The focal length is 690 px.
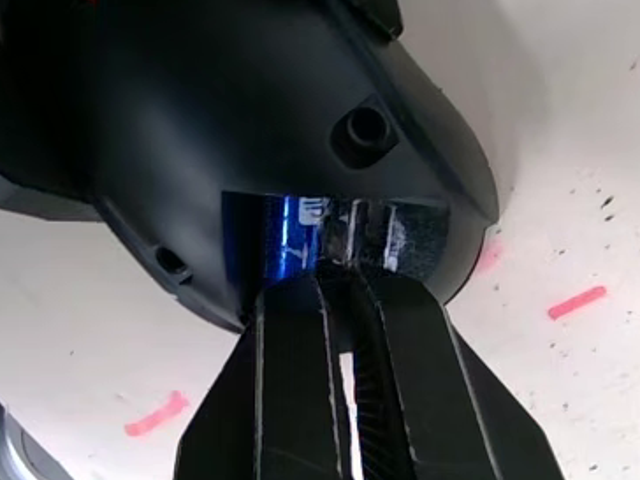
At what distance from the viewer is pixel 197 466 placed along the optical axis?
63 mm

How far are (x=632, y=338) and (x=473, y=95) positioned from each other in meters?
0.056

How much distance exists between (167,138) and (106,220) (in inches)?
0.95

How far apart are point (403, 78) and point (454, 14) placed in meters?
0.023

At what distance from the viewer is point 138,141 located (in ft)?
0.353

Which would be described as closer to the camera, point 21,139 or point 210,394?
point 210,394

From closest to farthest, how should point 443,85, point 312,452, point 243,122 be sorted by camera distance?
point 312,452 → point 243,122 → point 443,85

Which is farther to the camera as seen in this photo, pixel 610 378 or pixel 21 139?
pixel 610 378

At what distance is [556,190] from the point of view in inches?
4.94

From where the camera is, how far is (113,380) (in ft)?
0.541

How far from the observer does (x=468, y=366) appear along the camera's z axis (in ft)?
0.246

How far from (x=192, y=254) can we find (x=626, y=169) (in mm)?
76

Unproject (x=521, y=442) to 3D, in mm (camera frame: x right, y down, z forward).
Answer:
(19, 19, 67)

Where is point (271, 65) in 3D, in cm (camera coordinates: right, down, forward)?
(-0.7, -2.5, 9.8)

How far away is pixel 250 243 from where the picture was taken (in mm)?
116

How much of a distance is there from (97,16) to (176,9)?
0.014 meters

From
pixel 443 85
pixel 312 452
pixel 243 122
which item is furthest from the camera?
pixel 443 85

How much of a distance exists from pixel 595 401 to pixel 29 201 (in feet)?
0.379

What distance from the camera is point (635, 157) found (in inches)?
4.74

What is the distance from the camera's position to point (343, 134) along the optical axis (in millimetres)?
100

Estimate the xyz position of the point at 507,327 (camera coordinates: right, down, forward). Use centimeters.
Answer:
(3.7, 1.7, 13.9)

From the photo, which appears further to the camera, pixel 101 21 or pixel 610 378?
pixel 610 378

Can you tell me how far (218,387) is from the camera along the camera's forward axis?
0.242ft
